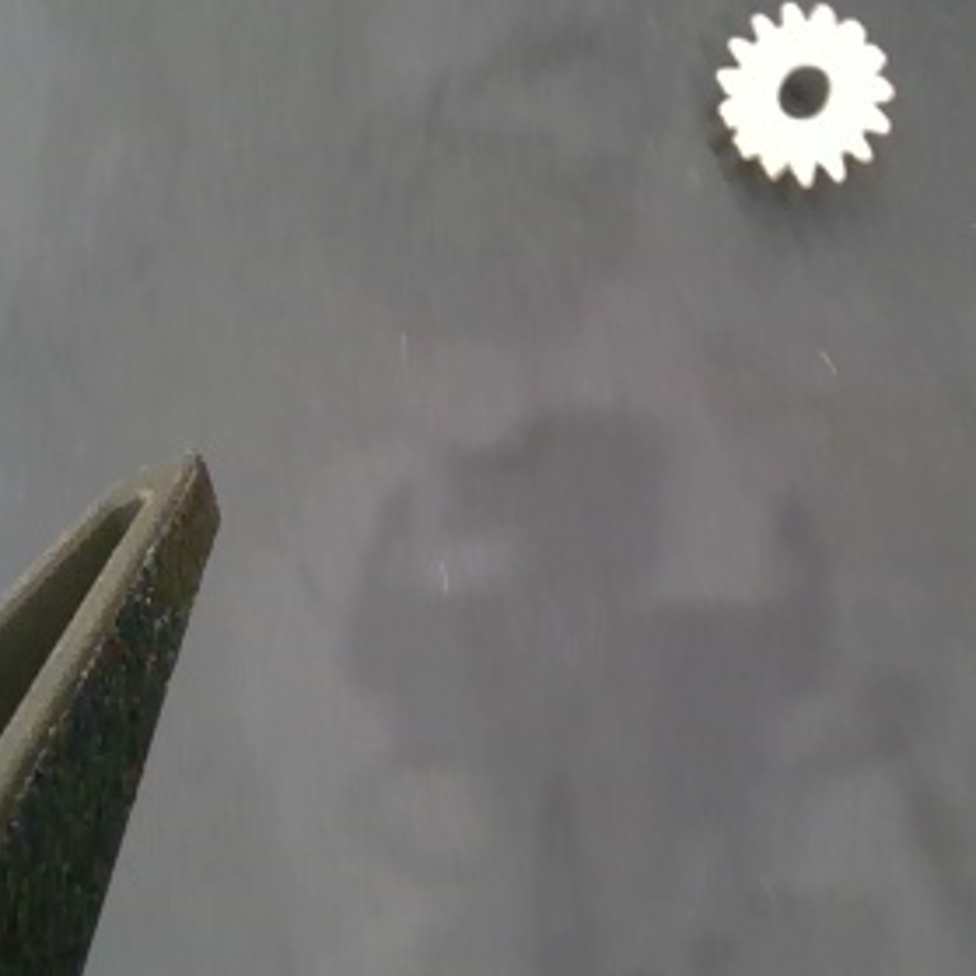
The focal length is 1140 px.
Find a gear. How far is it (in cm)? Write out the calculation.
Position in the image: (806, 85)
Opposite edges: (782, 9), (826, 171)
Apparent size = √((826 - 782)² + (171 - 9)²) = 168 px
Real size ≈ 4.4 cm
Depth = focal length · real size / apparent size = 1140 · 4.4 / 168 = 29.9 cm
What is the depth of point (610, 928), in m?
0.33
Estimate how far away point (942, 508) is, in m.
0.32
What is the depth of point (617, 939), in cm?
33.4
